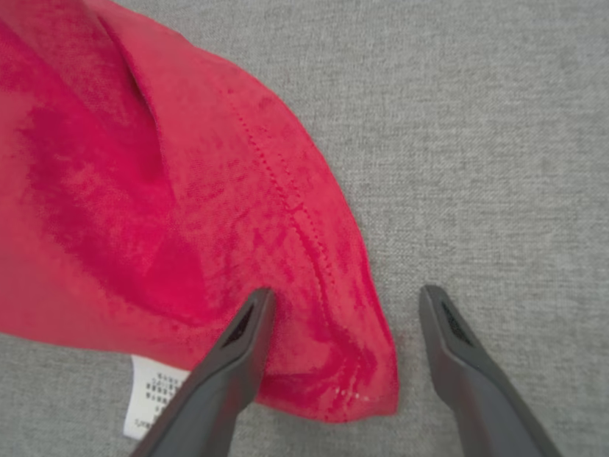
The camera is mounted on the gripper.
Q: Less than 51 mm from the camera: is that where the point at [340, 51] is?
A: No.
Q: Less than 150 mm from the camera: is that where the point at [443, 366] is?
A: Yes.
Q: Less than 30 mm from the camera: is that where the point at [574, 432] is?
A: No.
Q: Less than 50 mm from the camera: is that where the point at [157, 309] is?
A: No.
